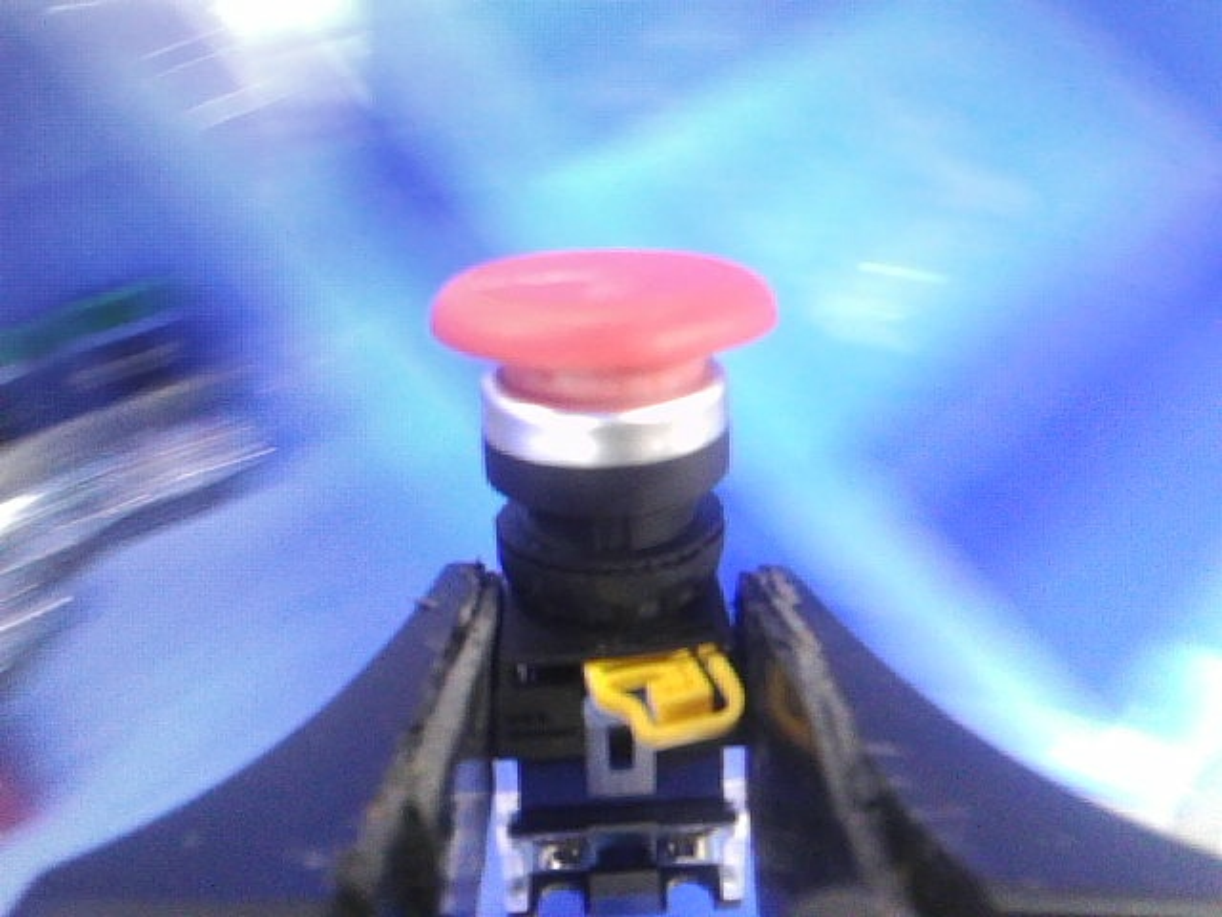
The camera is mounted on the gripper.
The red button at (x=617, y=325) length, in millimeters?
Around 39 millimeters
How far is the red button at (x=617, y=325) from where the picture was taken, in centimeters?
Around 10.0 centimeters
